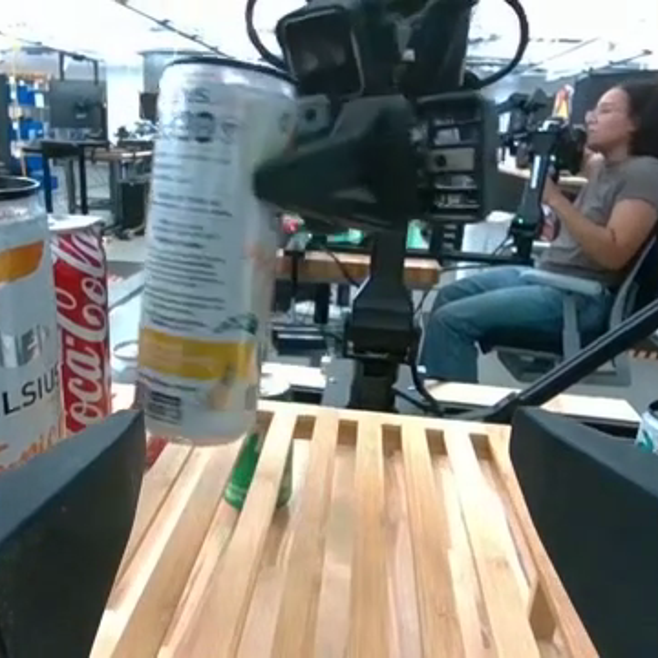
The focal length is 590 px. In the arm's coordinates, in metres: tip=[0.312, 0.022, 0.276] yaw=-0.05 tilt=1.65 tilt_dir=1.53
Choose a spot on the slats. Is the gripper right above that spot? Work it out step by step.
Slats: pixel (368, 530)
Where the gripper would land: below the picture
Gap right in the picture ≈ 0.036 m
Gap up in the picture ≈ 0.143 m
Picture right, in the arm's axes = (cos(yaw), sin(yaw)) = (cos(-0.05), sin(-0.05)) = (0.999, -0.050)
Picture up, in the arm's axes = (-sin(yaw), cos(yaw)) = (0.050, 0.999)
Move = gap right × picture right + gap up × picture up = 0.036 × (0.999, -0.050) + 0.143 × (0.050, 0.999) = (0.043, 0.141) m
Target = tip + move = (0.312, 0.022) + (0.043, 0.141) = (0.355, 0.163) m
Length of the move = √(0.043² + 0.141²) = 0.147 m
Lined up (within 0.02 m)? 0.147 ≥ 0.02, so no
